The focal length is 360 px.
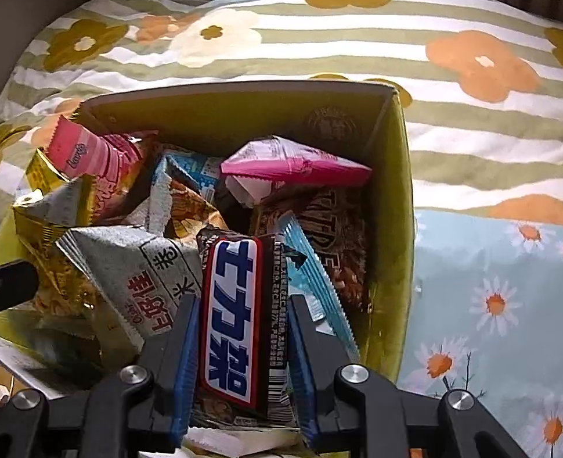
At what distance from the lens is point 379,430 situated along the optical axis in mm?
61

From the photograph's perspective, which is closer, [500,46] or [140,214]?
[140,214]

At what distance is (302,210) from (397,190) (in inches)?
2.78

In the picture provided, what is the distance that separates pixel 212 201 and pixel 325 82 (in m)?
0.124

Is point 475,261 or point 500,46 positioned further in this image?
point 500,46

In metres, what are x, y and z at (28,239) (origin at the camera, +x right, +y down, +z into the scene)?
(-0.163, 0.008, 0.189)

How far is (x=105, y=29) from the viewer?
38.43 inches

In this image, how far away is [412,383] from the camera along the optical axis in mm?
245

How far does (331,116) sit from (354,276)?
0.396 feet

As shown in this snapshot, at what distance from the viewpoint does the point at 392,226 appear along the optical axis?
0.685 feet

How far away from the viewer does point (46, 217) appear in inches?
7.20

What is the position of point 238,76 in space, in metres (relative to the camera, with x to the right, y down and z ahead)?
(-0.098, -0.368, 0.801)

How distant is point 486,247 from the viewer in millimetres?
296

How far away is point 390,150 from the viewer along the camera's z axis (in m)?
0.226

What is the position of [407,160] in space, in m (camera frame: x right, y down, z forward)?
(0.075, -0.040, 0.199)

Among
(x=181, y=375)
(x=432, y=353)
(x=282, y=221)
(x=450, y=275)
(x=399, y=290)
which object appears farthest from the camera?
(x=450, y=275)

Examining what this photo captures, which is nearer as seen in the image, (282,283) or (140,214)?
(282,283)

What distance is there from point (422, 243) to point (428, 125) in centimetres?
40.8

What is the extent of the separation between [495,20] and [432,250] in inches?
35.13

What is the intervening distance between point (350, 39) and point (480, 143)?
16.80 inches

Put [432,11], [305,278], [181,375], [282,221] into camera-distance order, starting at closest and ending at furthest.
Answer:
[181,375], [305,278], [282,221], [432,11]

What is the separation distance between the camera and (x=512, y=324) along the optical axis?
25.2 cm

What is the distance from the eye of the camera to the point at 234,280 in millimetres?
112
